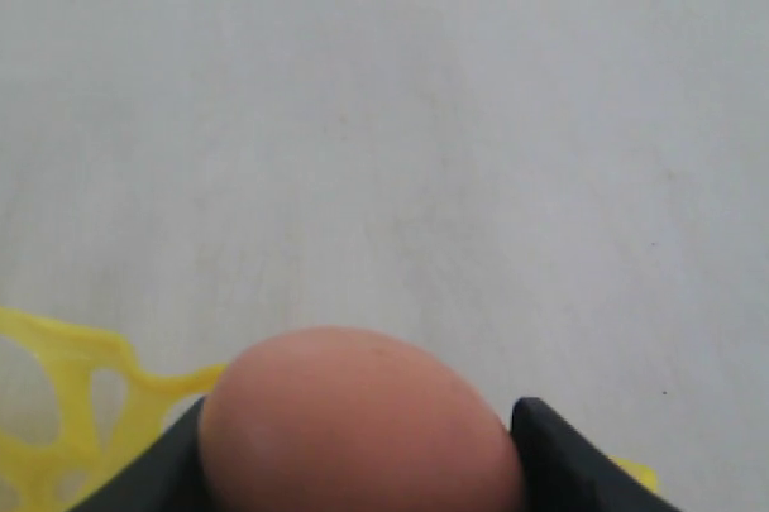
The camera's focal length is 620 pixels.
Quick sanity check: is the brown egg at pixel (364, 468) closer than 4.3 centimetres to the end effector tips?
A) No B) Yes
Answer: B
